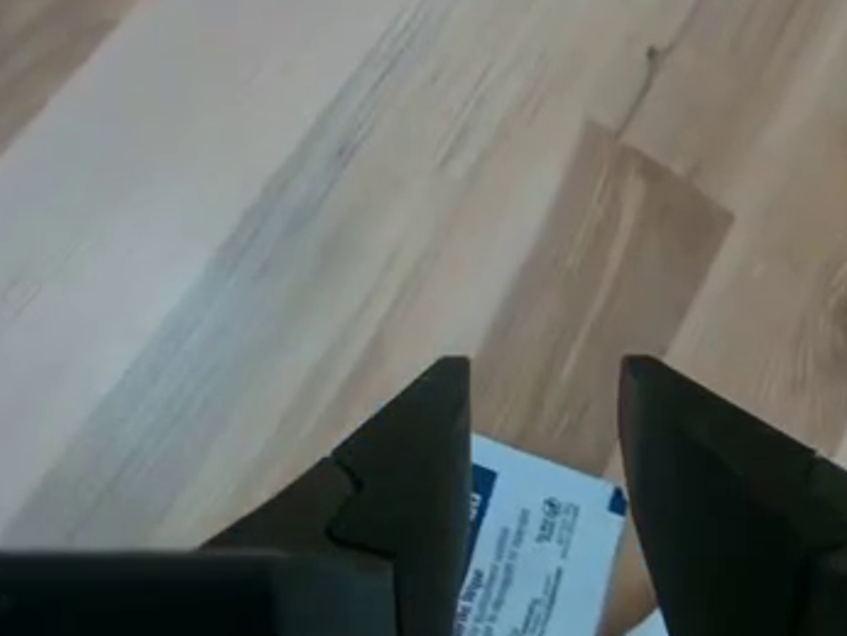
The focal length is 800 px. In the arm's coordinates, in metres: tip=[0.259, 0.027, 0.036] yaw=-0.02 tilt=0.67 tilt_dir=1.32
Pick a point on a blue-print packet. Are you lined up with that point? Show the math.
Blue-print packet: at (510, 583)
Going straight down, the gripper lands at: (485, 431)
Error right in the image ≈ 0.005 m
Error up in the image ≈ -0.028 m
Image right, in the arm's axes = (cos(yaw), sin(yaw)) = (cos(-0.02), sin(-0.02)) = (1.000, -0.020)
Image up, in the arm's axes = (-sin(yaw), cos(yaw)) = (0.020, 1.000)
Move = error right · image right + error up · image up = 0.005 · (1.000, -0.020) + (-0.028) · (0.020, 1.000) = (0.004, -0.028) m
New position = tip + move = (0.259, 0.027) + (0.004, -0.028) = (0.263, -0.001) m
Length of the move = √(0.004² + (-0.028)²) = 0.028 m
Lined up (within 0.02 m)? 0.028 ≥ 0.02, so no
